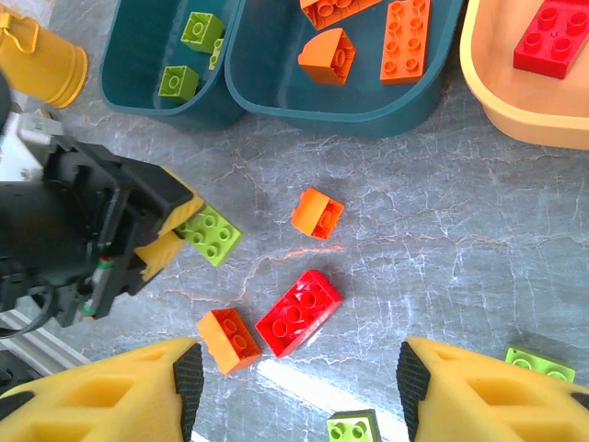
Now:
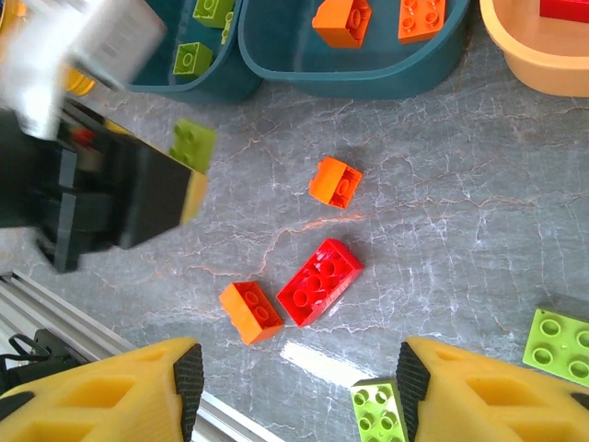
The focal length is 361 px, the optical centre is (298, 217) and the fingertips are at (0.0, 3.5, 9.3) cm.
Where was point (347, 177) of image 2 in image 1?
[330, 209]
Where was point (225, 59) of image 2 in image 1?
[212, 88]
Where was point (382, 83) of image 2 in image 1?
[365, 125]
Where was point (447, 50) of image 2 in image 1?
[428, 95]
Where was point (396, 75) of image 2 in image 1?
[379, 119]
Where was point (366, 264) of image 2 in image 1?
[346, 296]
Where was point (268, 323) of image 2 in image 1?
[245, 352]
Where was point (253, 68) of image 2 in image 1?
[239, 101]
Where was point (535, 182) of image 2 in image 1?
[508, 223]
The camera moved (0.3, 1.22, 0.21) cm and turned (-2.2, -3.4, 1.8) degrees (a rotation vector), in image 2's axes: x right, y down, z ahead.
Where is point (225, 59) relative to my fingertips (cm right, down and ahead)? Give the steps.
Same point in image 1: (212, 88)
Lens distortion: small
Without the rotation = (212, 88) rotated by (2.2, 3.4, -1.8) degrees = (229, 76)
Parallax in y = 76 − 59 = 17 px
Pixels from centre = 76 − 217 = -141 px
Depth = (focal length × move down − pixels from centre × move ahead) ÷ parallax = (361 × 1.22 − (-141) × 0.21) ÷ 17 = (440.42 − (-29.61)) ÷ 17 = 470.03 ÷ 17 = 27.6 cm
Right of the camera = (x − centre x) × depth ÷ focal length = (225 − 298) × 27.6 ÷ 361 = -5.6 cm
Down from the camera = (y − centre y) × depth ÷ focal length = (59 − 217) × 27.6 ÷ 361 = -12.1 cm
From the fingertips = (right, down, depth) − fingertips = (-5.6, -12.1, 27.6) − (0.0, 3.5, 9.3) = (-5.6, -15.6, 18.3) cm
If I closed now, would that point be between the fingertips? no
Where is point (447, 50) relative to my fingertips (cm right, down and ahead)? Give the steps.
Same point in image 1: (428, 95)
Lens distortion: small
Without the rotation = (428, 95) rotated by (2.2, 3.4, -1.8) degrees = (451, 72)
Parallax in y = 72 − 50 = 22 px
Pixels from centre = 72 − 217 = -145 px
Depth = (focal length × move down − pixels from centre × move ahead) ÷ parallax = (361 × 1.22 − (-145) × 0.21) ÷ 22 = (440.42 − (-30.45)) ÷ 22 = 470.87 ÷ 22 = 21.4 cm
Right of the camera ≈ 9.0 cm
Down from the camera ≈ -10.1 cm
From the fingertips = (right, down, depth) − fingertips = (9.0, -10.1, 21.4) − (0.0, 3.5, 9.3) = (9.0, -13.6, 12.1) cm
If I closed now, would that point be between the fingertips? no
